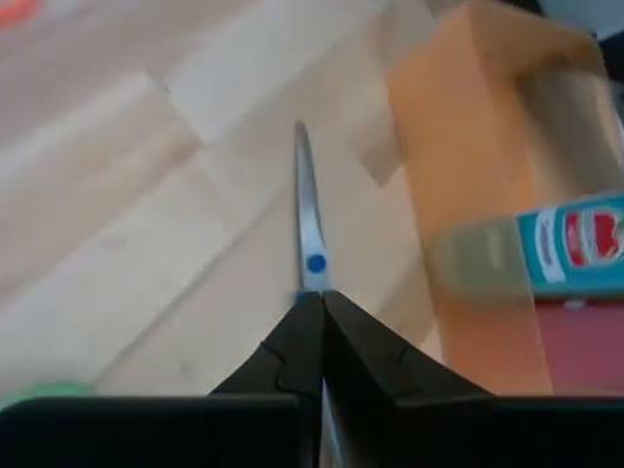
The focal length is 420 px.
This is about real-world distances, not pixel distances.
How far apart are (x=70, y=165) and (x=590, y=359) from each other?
0.274 meters

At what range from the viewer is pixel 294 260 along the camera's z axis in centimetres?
22.9

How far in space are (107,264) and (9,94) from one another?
0.078 meters

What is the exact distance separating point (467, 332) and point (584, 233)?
0.092 metres

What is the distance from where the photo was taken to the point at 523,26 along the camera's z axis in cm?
29.6

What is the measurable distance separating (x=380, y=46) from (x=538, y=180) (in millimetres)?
192

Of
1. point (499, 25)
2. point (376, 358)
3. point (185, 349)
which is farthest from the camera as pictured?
point (499, 25)

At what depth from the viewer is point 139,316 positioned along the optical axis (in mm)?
176

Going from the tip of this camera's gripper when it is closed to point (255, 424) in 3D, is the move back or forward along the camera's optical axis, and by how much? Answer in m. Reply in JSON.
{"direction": "back", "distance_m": 0.075}

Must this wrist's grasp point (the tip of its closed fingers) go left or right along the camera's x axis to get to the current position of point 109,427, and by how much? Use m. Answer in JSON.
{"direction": "left", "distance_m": 0.020}

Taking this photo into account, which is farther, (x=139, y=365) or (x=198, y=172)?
(x=198, y=172)

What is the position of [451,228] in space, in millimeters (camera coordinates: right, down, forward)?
(89, -4, 275)

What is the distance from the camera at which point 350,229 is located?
257 millimetres

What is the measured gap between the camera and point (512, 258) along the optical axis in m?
0.248

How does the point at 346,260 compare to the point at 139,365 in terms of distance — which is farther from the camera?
the point at 346,260

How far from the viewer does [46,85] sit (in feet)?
0.556

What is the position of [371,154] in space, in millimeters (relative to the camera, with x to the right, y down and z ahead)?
(38, -52, 280)

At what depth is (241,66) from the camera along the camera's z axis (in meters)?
0.231

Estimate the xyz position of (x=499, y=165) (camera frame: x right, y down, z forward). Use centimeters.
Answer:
(10.5, -3.8, 24.1)

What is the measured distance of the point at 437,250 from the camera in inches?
11.32

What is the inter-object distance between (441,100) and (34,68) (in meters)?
0.217

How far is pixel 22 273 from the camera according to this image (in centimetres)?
15.3

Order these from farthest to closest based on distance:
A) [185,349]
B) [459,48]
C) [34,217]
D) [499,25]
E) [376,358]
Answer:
1. [499,25]
2. [459,48]
3. [185,349]
4. [34,217]
5. [376,358]

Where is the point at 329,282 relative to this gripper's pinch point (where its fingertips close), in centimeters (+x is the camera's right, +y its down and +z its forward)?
(0.6, 0.7, 12.9)

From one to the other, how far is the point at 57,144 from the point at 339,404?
156mm

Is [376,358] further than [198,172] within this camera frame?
No

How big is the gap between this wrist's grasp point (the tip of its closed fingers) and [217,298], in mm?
102
